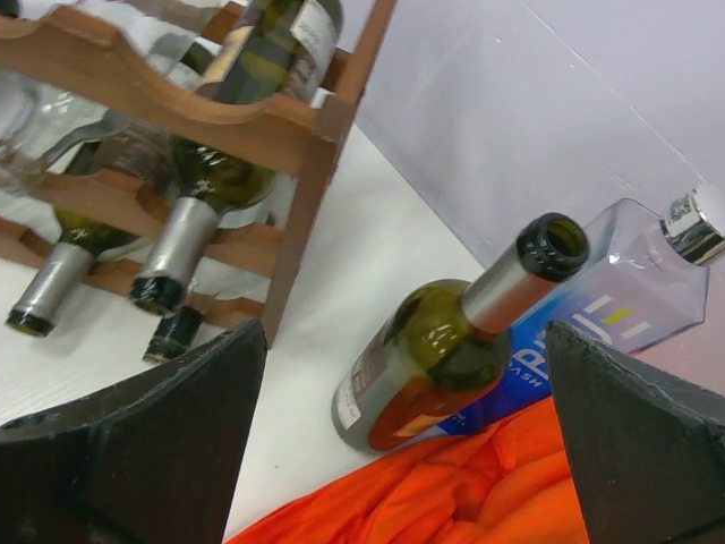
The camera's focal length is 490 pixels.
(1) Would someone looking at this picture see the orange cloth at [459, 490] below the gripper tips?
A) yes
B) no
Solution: A)
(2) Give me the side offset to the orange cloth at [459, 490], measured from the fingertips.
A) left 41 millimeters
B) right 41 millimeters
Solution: B)
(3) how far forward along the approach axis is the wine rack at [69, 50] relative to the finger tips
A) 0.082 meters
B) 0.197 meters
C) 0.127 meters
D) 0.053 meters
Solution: C)
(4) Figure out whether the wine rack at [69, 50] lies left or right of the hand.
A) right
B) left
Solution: B)
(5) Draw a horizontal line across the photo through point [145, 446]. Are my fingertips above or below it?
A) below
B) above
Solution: B)
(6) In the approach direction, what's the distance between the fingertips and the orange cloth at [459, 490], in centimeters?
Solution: 2.9 centimeters
